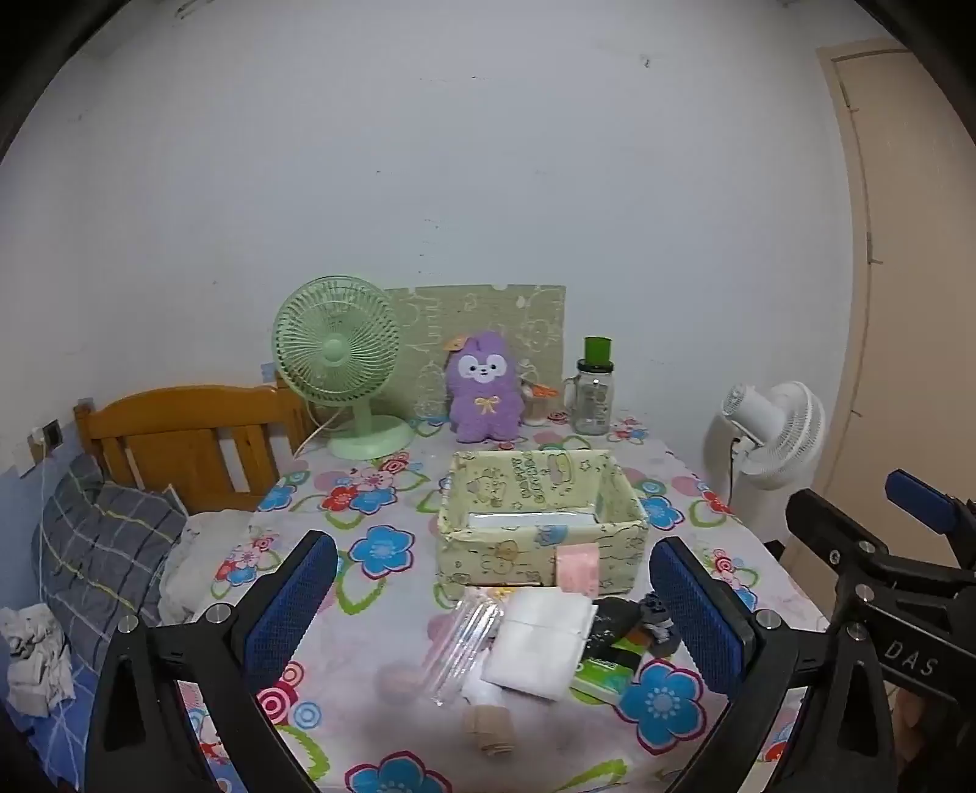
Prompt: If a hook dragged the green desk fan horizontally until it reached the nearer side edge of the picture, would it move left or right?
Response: left

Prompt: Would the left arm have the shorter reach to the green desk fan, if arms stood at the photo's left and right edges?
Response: yes

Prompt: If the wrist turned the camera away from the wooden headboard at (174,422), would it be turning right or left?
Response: right

